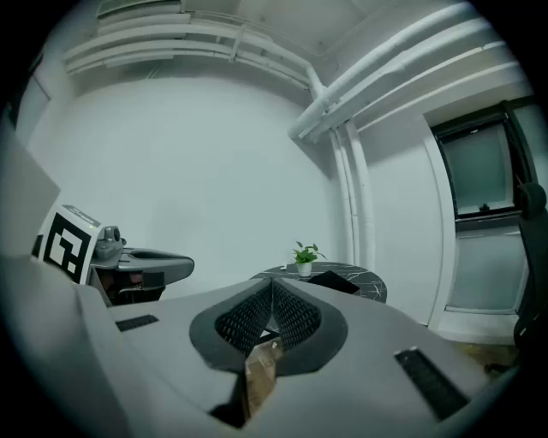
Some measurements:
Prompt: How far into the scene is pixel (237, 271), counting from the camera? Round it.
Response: Close to 87cm.

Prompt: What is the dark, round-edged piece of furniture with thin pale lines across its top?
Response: A table

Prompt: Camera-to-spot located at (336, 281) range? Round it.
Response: Estimated at 56cm.

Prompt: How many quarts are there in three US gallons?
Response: There are 12 quarts in three US gallons.

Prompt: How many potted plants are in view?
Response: Just one

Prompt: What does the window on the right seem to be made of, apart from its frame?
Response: It seems to be made of frosted glass.

